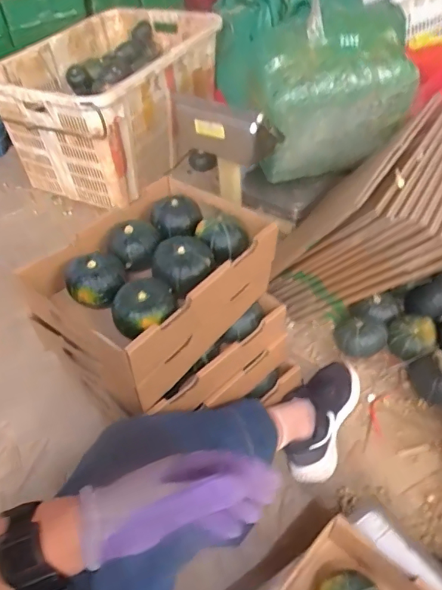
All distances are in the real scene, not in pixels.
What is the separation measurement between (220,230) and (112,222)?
0.546ft

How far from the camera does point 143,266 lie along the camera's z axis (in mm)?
682

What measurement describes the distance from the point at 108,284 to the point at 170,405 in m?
0.181

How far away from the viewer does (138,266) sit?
0.678 metres

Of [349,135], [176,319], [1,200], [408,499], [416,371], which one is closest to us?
[176,319]

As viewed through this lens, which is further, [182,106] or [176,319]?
[182,106]

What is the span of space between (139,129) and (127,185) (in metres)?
0.153

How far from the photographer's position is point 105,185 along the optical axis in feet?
4.242

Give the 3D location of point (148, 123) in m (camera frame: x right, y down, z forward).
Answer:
(-0.197, -0.453, 1.241)

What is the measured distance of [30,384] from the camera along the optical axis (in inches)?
36.11

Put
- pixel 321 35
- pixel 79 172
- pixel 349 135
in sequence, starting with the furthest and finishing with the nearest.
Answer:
pixel 79 172 → pixel 349 135 → pixel 321 35

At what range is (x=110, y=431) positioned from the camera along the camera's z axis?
21.14 inches

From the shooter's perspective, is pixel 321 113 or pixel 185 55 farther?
pixel 185 55

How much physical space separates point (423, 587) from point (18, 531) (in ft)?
1.560

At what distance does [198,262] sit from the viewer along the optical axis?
616 mm

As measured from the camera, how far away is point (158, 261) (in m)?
0.611

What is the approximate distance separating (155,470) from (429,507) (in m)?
0.581

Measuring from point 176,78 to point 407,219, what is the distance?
3.016 feet

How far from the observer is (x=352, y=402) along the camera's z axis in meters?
0.827

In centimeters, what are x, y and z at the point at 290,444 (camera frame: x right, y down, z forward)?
(11.0, 24.2, 73.6)

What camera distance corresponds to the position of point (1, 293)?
1.092 metres

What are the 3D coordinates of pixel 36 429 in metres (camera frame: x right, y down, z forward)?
(-0.364, 0.266, 0.867)

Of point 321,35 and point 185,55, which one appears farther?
point 185,55
